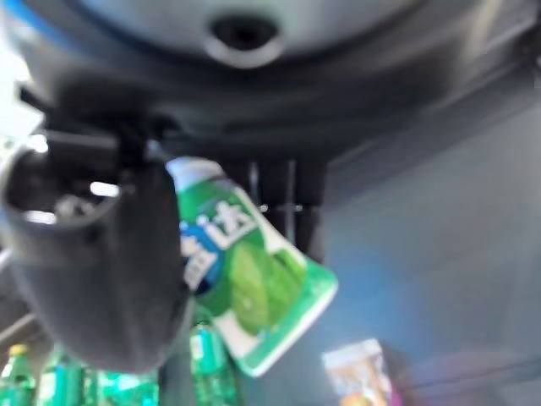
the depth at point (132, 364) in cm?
7.1
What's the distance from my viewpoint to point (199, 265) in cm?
8.4
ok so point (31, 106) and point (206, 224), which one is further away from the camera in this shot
point (206, 224)
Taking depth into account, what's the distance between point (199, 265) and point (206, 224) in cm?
1.4
